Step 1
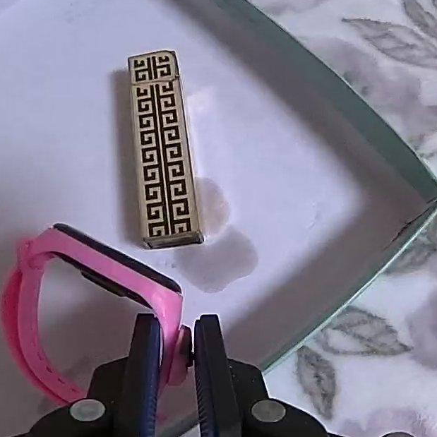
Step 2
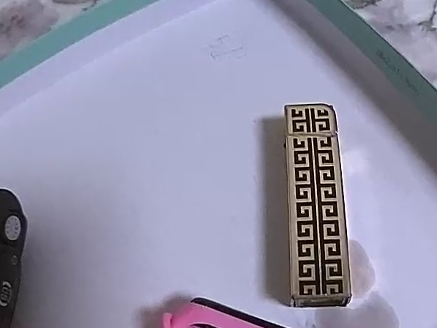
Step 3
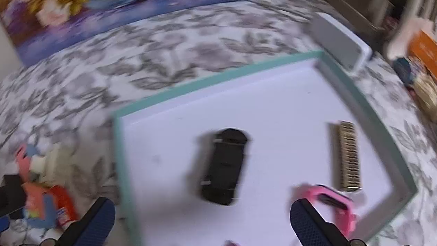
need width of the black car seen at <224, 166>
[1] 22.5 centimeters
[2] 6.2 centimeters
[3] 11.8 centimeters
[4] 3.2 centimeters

[4]

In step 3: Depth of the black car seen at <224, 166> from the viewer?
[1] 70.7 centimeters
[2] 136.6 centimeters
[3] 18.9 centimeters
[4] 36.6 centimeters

[3]

